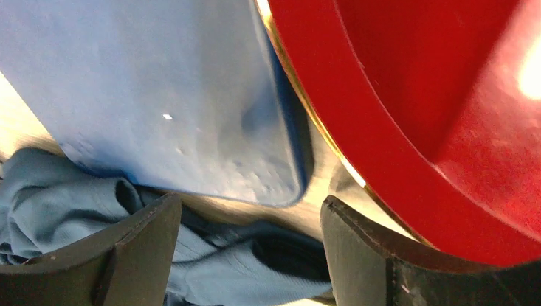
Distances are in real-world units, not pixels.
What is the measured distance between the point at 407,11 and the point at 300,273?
0.451 feet

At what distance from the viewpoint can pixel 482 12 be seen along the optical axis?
84 mm

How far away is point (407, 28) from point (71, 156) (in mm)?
225

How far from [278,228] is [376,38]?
0.115 m

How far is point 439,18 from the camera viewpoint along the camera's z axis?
0.289 feet

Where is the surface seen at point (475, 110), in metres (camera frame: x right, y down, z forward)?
(0.062, -0.013, 0.100)

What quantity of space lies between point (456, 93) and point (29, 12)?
183 mm

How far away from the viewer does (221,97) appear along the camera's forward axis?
5.28 inches

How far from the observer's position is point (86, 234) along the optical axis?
0.700 ft

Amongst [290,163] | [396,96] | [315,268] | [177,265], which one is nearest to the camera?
[396,96]

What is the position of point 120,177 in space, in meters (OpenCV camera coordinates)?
(-0.101, 0.016, 0.209)

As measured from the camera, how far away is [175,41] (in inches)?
5.01

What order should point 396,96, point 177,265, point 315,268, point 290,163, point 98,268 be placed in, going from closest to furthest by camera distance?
point 98,268, point 396,96, point 290,163, point 315,268, point 177,265

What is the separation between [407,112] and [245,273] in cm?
12.5

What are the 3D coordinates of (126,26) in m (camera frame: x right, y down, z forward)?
(-0.060, -0.053, 0.131)

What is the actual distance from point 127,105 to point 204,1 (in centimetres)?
7.5

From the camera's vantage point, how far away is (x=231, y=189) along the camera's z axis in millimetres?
165

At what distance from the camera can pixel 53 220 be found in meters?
0.224

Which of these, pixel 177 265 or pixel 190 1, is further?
pixel 177 265

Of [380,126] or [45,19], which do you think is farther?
[45,19]

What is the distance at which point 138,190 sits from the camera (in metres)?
0.209

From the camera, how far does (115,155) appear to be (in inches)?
7.61

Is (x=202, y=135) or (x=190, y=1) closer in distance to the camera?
(x=190, y=1)
